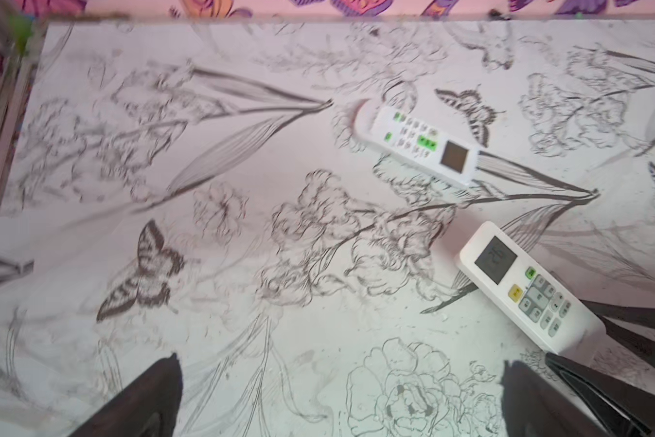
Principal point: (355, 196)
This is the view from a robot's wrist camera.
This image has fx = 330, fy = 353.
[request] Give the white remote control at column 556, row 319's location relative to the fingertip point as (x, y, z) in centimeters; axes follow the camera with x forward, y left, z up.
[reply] (18.6, -18.8, -5.1)
